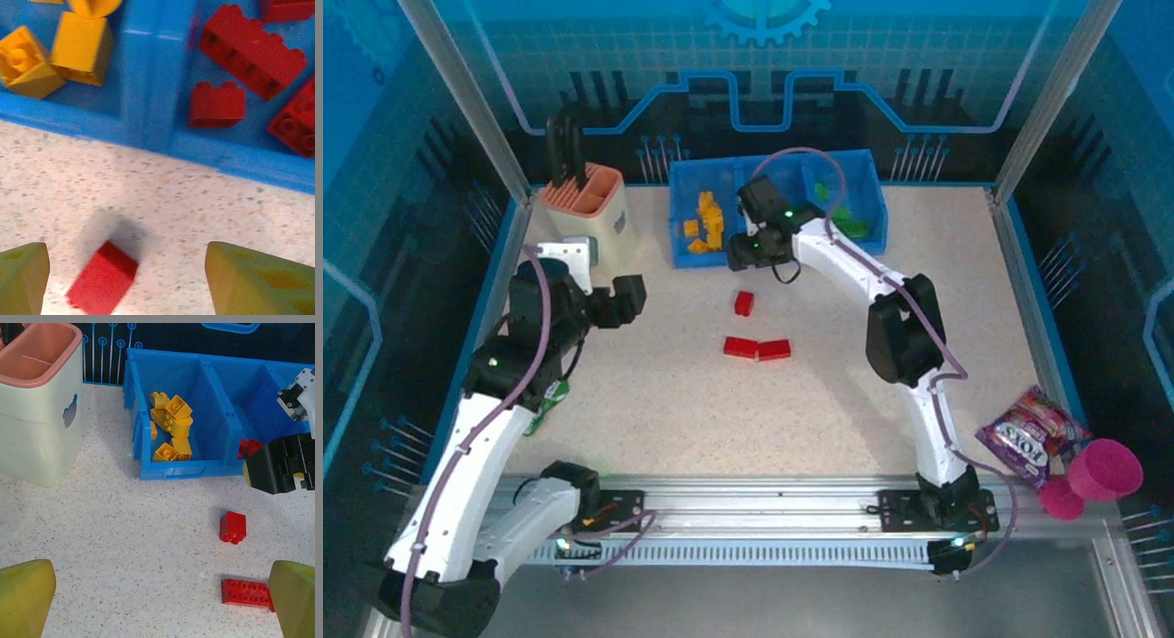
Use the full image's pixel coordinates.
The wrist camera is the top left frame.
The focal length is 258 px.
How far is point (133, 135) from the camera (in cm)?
13.5
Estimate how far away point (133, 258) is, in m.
0.20
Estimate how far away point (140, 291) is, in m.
0.19
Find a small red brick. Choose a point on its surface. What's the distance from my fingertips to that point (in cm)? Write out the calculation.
Where the fingertips would meet: pixel (126, 255), depth ≈ 9.3 cm
Small red brick: pixel (104, 283), depth ≈ 16.6 cm
Forward = object depth − fingertip depth = 16.6 − 9.3 = 7.3 cm
Right of the fingertips ≈ -1.4 cm
Down from the fingertips ≈ 4.5 cm
Total distance = √(forward² + right² + down²) = √(7.3² + (-1.4)² + 4.5²) = 8.7 cm
